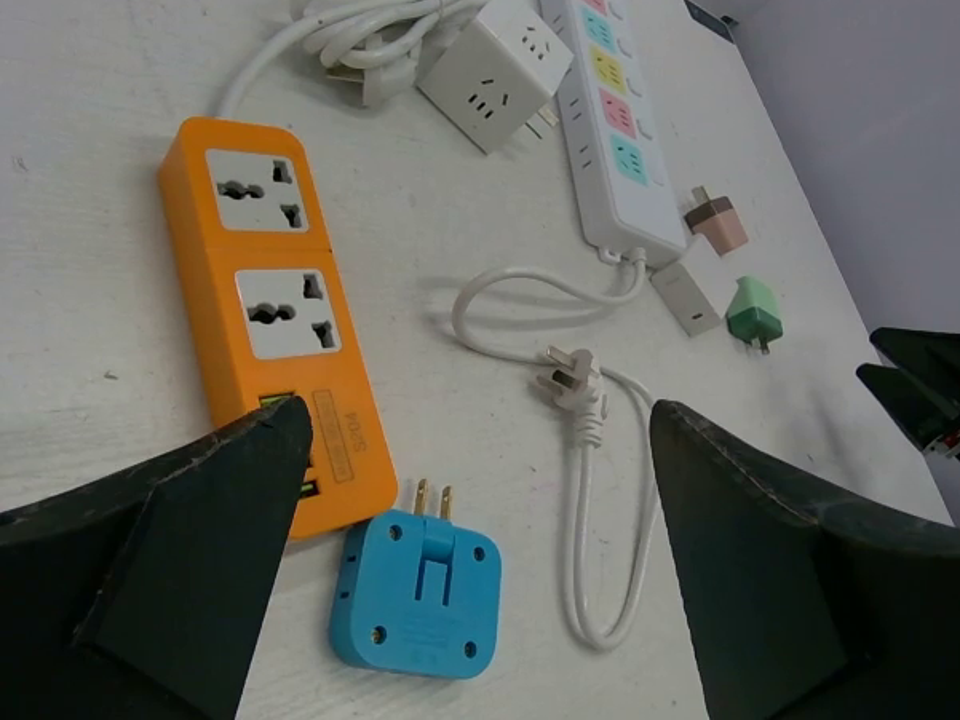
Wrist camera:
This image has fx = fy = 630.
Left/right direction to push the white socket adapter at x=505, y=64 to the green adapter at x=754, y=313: right.
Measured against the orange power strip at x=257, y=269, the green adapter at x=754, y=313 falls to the right in the image.
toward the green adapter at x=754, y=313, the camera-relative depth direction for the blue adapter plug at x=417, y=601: farther
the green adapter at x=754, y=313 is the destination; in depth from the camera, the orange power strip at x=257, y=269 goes farther
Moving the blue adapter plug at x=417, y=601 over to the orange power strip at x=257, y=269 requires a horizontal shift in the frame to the left.
